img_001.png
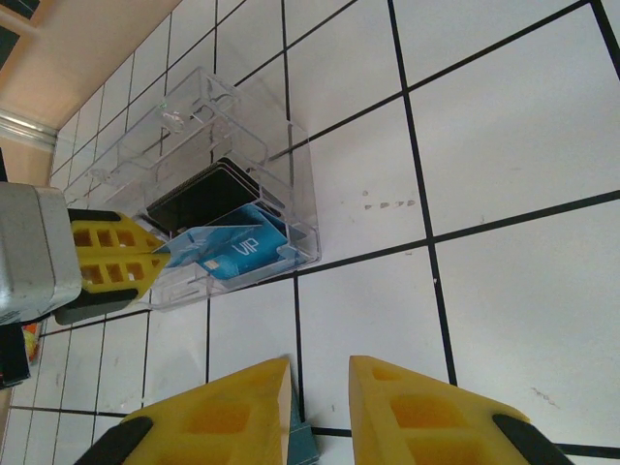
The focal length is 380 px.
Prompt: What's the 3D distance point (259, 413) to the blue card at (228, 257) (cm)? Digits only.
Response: 21.7

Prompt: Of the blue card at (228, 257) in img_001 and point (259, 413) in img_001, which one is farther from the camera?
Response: blue card at (228, 257) in img_001

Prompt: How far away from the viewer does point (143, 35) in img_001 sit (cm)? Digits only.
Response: 56.9

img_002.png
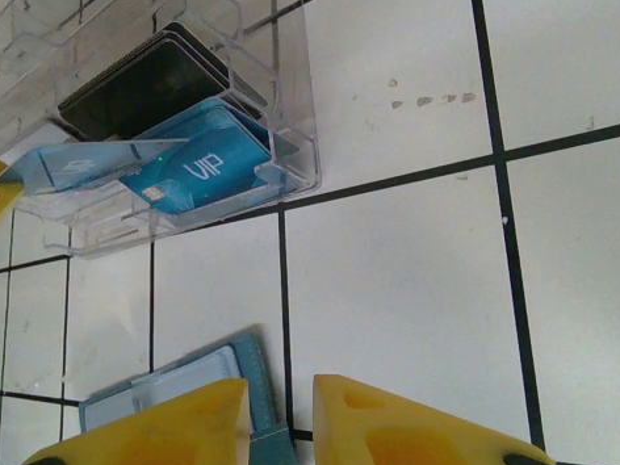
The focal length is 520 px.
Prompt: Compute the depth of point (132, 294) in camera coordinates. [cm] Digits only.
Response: 30.7

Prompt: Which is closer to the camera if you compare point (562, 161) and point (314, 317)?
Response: point (562, 161)

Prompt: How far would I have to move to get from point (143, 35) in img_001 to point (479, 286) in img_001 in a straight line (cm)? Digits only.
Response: 60.1

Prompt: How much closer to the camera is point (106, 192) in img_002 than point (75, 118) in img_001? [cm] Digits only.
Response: 40.4

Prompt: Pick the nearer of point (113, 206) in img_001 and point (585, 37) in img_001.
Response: point (585, 37) in img_001

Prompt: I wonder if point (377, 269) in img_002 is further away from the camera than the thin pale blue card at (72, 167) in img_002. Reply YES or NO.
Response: YES

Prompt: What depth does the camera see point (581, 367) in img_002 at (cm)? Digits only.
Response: 16.4

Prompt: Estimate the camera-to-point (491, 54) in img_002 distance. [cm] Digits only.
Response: 19.1

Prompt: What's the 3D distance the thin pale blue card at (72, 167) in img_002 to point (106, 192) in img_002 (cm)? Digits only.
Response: 11.6

